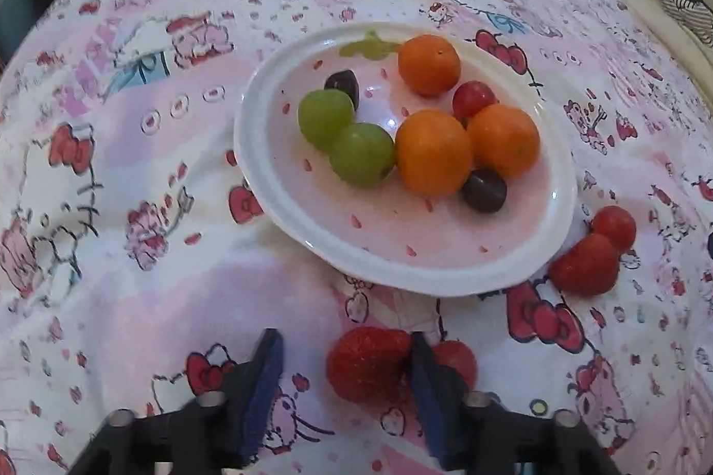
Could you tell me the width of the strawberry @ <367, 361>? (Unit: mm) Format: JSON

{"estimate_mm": 28}

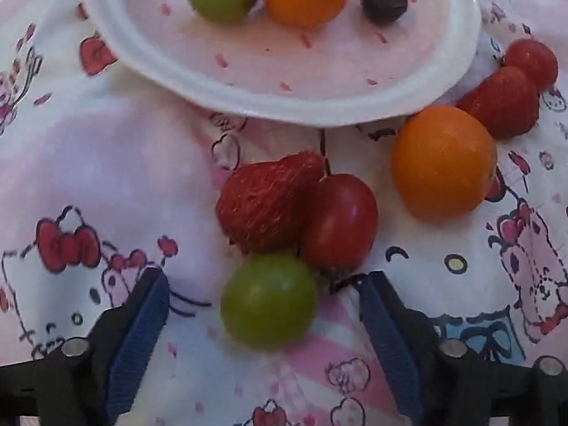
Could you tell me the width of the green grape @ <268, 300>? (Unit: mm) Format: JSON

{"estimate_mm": 30}

